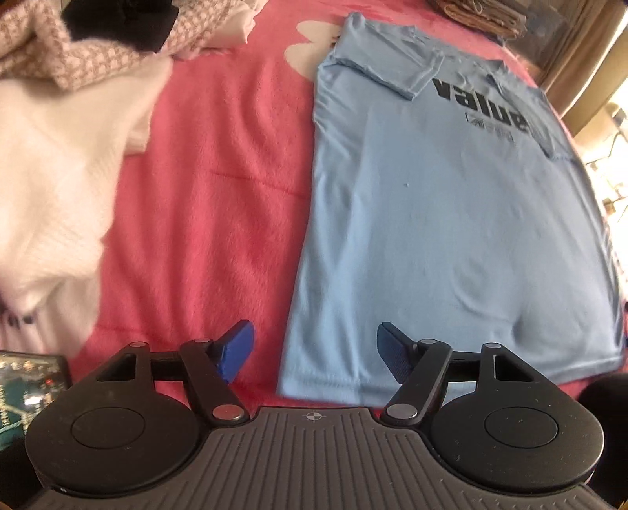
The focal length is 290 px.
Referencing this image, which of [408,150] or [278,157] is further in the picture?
[408,150]

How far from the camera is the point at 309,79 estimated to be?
27.5 centimetres

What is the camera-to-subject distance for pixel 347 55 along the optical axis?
303mm

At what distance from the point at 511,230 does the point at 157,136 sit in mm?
348

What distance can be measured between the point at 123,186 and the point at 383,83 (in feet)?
0.97

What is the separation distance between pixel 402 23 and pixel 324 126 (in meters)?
0.42

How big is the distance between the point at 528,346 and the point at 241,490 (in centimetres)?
27.0

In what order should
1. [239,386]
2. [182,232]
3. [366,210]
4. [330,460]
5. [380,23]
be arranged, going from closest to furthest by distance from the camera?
[330,460]
[239,386]
[182,232]
[366,210]
[380,23]

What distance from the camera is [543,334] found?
0.21 metres

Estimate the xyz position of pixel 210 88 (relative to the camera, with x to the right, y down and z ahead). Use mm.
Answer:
(-104, -171, 248)

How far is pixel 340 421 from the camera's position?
0.06 meters

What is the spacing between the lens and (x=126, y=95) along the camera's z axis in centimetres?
18.7

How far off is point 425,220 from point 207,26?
1.013 feet

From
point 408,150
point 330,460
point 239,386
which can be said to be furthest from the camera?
point 408,150

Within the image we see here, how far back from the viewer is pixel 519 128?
323 millimetres

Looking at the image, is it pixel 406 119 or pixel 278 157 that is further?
pixel 406 119

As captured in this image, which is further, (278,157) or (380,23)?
(380,23)

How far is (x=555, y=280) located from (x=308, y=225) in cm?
27.0

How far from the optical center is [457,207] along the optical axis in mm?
249

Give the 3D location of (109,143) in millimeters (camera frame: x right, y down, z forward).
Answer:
(-156, -88, 172)

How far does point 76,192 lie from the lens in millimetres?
146

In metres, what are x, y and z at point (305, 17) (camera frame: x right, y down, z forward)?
(-0.015, -0.379, 0.349)

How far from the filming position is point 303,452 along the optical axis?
49 mm
